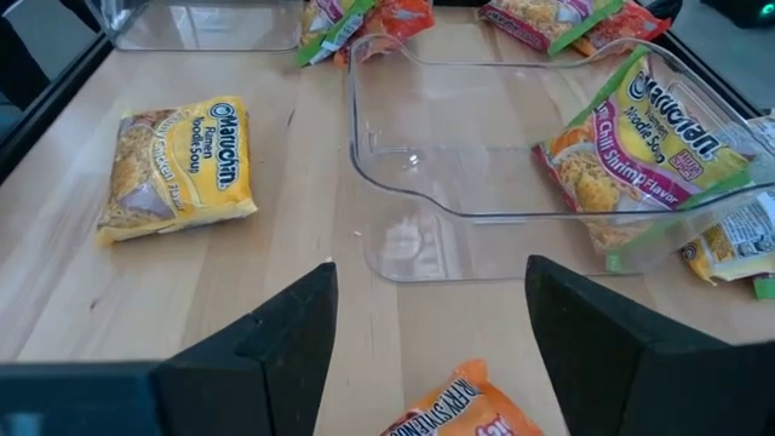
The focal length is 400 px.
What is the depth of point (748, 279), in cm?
29.7
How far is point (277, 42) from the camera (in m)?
0.498
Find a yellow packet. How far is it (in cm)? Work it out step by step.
Location: (182, 161)
Edge pixels: (110, 181), (247, 154)
Span in pixels = √((247 - 110)² + (181 - 154)²) = 140 px
Real span ≈ 10.0 cm
Distance from the camera = focal length × real span / span in pixels = 400 × 10.0 / 140 = 28.6 cm
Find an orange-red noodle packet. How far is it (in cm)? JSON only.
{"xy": [466, 409], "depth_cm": 19.6}
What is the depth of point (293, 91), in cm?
43.1
